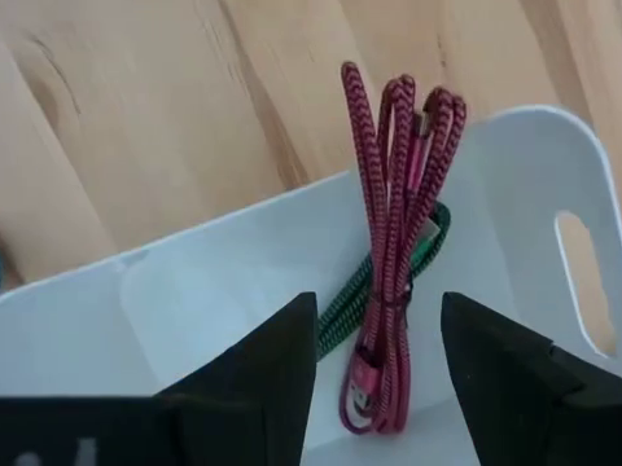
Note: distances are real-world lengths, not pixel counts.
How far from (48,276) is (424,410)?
0.628 ft

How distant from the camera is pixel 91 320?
205 mm

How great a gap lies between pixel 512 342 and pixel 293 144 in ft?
0.462

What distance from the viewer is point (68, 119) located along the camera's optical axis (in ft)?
0.632

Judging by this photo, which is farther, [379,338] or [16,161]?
[16,161]

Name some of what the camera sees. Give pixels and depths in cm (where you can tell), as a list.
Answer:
- green cable (362,300)
- tray (193,298): 20.4 cm
- maroon cable (390,233)

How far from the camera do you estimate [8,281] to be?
20.5 cm

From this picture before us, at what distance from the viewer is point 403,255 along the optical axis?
0.137 meters

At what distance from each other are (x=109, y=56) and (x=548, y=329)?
0.243m

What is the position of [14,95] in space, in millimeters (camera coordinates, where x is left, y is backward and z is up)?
(127, -192, 59)

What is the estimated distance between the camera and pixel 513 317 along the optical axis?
0.665 ft

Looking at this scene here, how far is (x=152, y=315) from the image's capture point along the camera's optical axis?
20.5cm

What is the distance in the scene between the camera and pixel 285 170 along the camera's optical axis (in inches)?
7.65

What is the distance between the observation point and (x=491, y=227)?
0.645 feet

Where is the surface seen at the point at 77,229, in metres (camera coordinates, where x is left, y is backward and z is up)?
(0.106, -0.200, 0.001)

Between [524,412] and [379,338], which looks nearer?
[524,412]

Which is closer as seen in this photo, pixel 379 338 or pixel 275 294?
pixel 379 338
